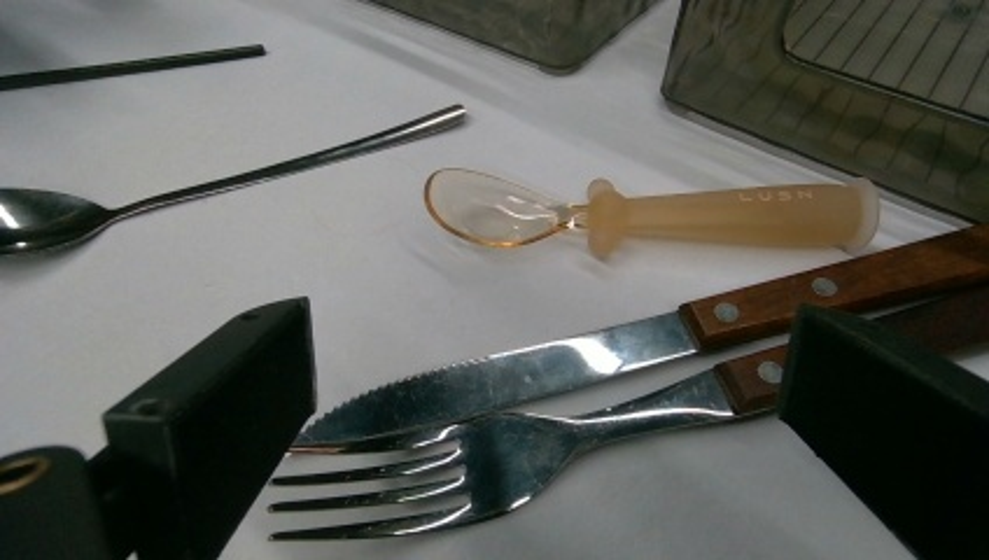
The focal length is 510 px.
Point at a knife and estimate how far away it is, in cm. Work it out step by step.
Pixel: (901, 274)
Edges: (637, 320), (649, 365)
Apparent size = √((649 - 637)² + (365 - 320)²) = 47 px
Actual size ≈ 1.3 cm
Depth = focal length · actual size / apparent size = 510 · 1.3 / 47 = 14.1 cm
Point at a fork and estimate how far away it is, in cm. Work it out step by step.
Pixel: (516, 449)
Edges: (515, 414), (532, 498)
Apparent size = √((532 - 515)² + (498 - 414)²) = 86 px
Actual size ≈ 1.9 cm
Depth = focal length · actual size / apparent size = 510 · 1.9 / 86 = 11.3 cm
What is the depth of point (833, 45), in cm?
20.5
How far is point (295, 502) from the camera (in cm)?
11.7
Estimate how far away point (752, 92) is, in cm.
16.6
